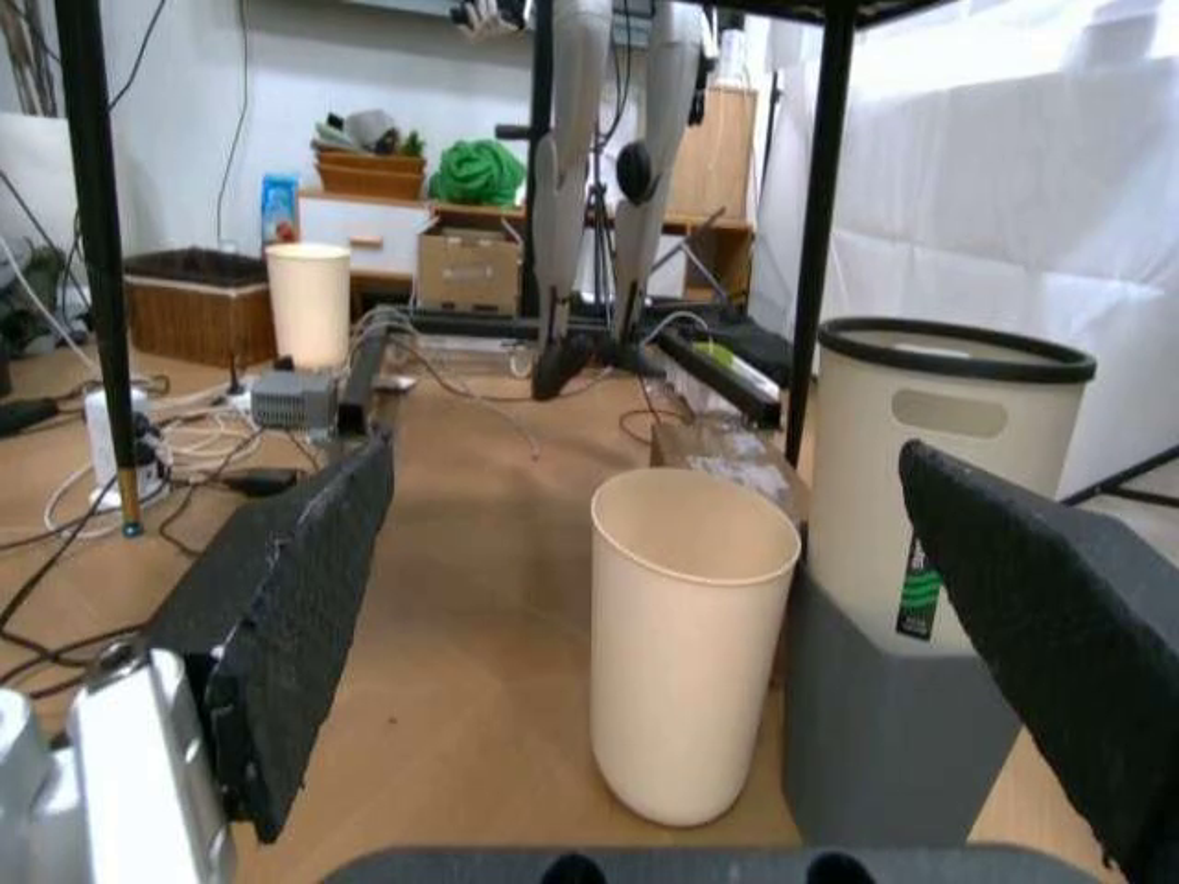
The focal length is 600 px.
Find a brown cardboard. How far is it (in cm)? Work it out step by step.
Pixel: (468, 267)
Opposite edges: (419, 266), (518, 273)
Size in pixels = √((518 − 419)² + (273 − 266)²) = 99 px
Actual size ≈ 34.4 cm
Depth = focal length × actual size ÷ size in pixels = 600 × 34.4 ÷ 99 = 208.5 cm
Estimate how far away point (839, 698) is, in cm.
57.5
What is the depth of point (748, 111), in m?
2.402
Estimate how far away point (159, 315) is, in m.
1.765
